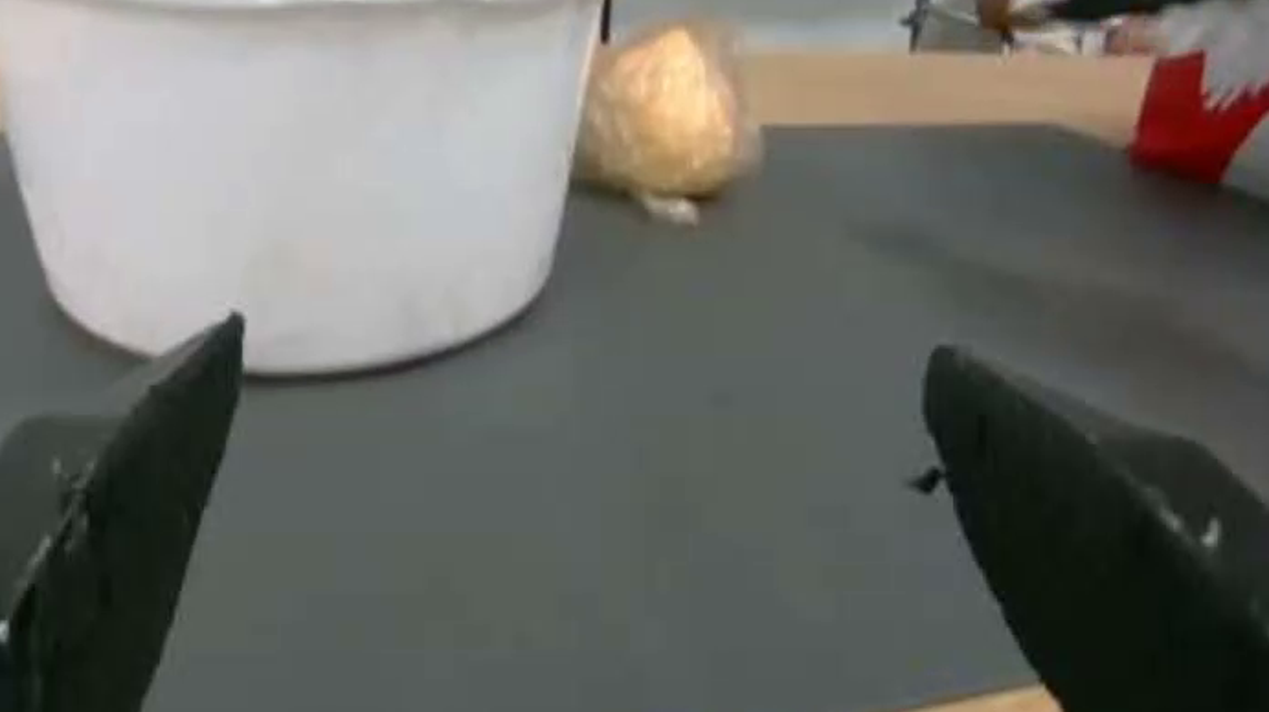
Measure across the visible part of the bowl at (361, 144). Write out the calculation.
True span ≈ 17.1 cm
Endpoints: (4, 127), (569, 154)
Span in pixels = √((569 - 4)² + (154 - 127)²) = 566 px
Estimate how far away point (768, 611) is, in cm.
20.0
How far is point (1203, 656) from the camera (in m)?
0.078
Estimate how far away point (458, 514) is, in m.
0.222
